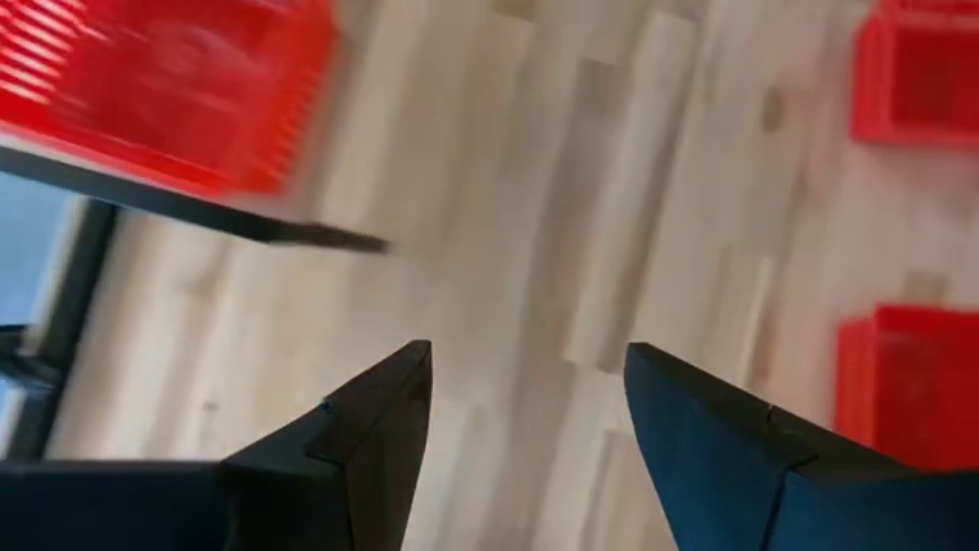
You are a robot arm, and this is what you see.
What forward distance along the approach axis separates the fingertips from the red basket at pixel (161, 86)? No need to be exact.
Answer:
16 cm
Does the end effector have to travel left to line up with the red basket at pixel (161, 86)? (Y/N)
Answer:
Y
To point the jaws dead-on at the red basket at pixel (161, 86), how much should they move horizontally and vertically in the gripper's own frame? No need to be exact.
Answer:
left 17 cm, up 6 cm
